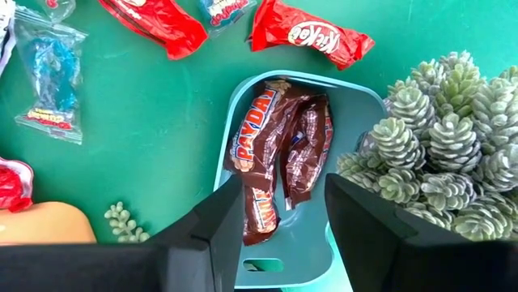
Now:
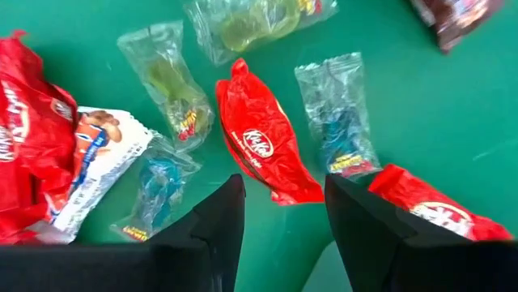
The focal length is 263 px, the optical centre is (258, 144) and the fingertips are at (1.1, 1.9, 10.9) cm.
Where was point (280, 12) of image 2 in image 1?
out of view
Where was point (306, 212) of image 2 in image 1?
[205, 65]
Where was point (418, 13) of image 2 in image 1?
out of view
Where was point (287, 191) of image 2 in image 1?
[175, 41]
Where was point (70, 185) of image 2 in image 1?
out of view
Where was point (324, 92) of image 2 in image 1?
out of view
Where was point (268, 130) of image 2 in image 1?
out of view
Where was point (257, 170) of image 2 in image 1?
[138, 22]
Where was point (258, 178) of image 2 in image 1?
[143, 32]
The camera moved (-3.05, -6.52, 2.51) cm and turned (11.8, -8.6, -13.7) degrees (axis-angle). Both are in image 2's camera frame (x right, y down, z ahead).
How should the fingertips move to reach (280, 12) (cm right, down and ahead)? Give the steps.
Match in image 1: out of view, so can't triangulate
Depth ≈ 14.1 cm
Right of the camera = (x − centre x) × depth / focal length = (280 − 258) × 14.1 / 263 = 1.2 cm
Down from the camera = (y − centre y) × depth / focal length = (12 − 144) × 14.1 / 263 = -7.1 cm
From the fingertips = (right, down, depth) − fingertips = (1.2, -7.1, 14.1) − (1.1, 1.9, 10.9) = (0.1, -9.0, 3.2) cm
Is that point where the fingertips would close? no
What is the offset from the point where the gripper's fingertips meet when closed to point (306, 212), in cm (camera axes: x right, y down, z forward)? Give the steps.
Match in image 1: (205, 65)
Lens distortion: small
With the camera's turn undone = (205, 65) rotated by (-11.8, 8.6, 13.7) degrees = (259, 117)
Disparity in y = 117 − 212 = -95 px
Pixels from centre = 117 − 144 = -27 px
Depth = (focal length × move down − pixels from centre × move ahead) / disparity = (263 × (-6.52) − (-27) × 2.51) / (-95) = (-1714.76 − (-67.77)) / (-95) = -1646.99 / (-95) = 17.3 cm
Right of the camera = (x − centre x) × depth / focal length = (306 − 258) × 17.3 / 263 = 3.2 cm
Down from the camera = (y − centre y) × depth / focal length = (212 − 144) × 17.3 / 263 = 4.5 cm
From the fingertips = (right, down, depth) − fingertips = (3.2, 4.5, 17.3) − (1.1, 1.9, 10.9) = (2.1, 2.6, 6.4) cm
Is that point where the fingertips would close? no
